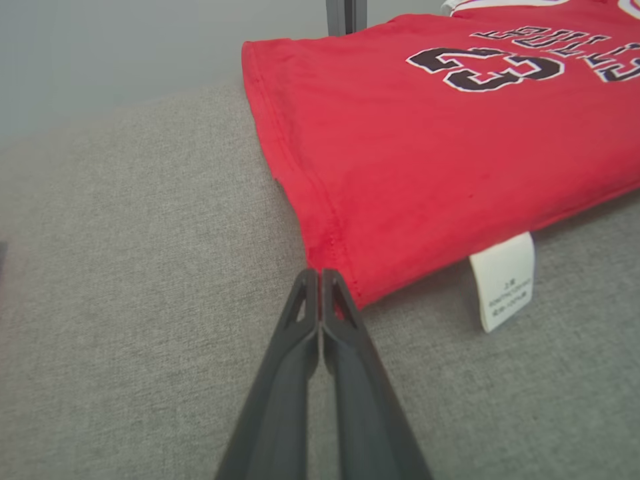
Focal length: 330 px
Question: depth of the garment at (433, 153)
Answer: Maybe 16.7 cm.

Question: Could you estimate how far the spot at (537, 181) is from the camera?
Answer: The spot at (537, 181) sits about 13.6 cm away.

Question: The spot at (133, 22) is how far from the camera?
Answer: 48.3 cm from the camera.

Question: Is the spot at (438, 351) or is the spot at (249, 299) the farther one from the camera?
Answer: The spot at (249, 299), it's more distant.

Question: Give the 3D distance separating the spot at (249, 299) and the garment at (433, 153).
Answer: My estimate is 11.7 cm.

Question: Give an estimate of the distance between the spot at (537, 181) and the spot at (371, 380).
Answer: roughly 12.1 cm

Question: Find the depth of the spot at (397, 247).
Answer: 12.8 cm from the camera.

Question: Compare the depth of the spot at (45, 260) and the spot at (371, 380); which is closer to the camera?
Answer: I'd say the spot at (371, 380).

